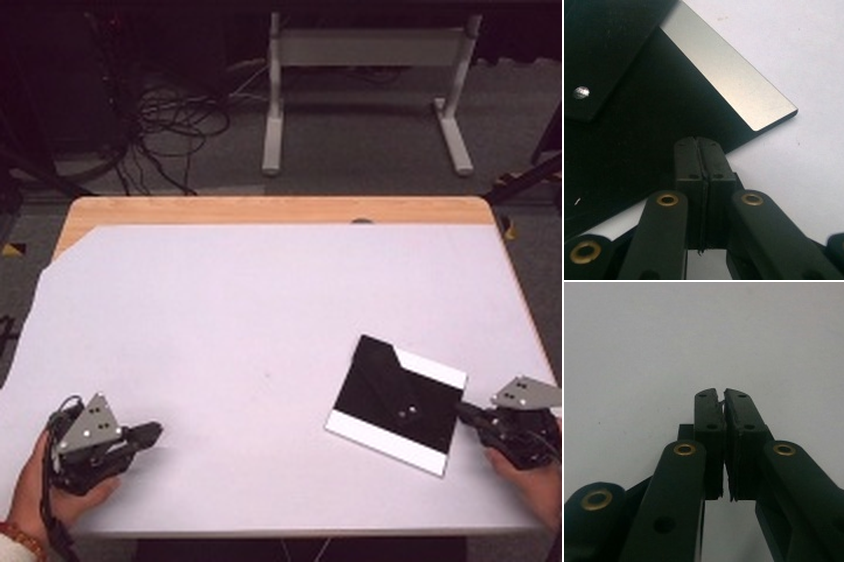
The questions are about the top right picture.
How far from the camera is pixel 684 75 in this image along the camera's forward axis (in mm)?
137

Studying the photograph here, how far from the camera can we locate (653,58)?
144mm

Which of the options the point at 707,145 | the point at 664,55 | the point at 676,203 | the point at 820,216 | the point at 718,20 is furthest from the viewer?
the point at 718,20

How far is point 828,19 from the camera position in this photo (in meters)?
0.192

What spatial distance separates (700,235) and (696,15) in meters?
0.150

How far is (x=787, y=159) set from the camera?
0.127 m

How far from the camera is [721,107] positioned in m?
0.122

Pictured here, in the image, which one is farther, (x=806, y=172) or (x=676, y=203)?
(x=806, y=172)

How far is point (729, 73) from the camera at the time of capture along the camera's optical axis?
0.143 m

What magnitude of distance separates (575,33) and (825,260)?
168 mm

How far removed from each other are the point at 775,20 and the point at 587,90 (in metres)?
0.140

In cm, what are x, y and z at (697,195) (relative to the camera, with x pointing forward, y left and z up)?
(7.5, 0.2, -1.6)

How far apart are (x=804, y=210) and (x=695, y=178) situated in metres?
0.063

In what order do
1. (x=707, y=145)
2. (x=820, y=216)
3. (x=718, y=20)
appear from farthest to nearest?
(x=718, y=20) → (x=820, y=216) → (x=707, y=145)

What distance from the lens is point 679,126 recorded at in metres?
0.111

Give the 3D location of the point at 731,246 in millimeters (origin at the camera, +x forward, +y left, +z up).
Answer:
(73, -7, -30)

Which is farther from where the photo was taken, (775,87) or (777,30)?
(777,30)

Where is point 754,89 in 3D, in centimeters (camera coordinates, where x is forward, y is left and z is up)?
(14.6, -2.8, 2.8)

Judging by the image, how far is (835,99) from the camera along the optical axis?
0.152m

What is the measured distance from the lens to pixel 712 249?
7.8 cm

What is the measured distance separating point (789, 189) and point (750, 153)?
23 millimetres

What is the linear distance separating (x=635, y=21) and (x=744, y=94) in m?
0.086
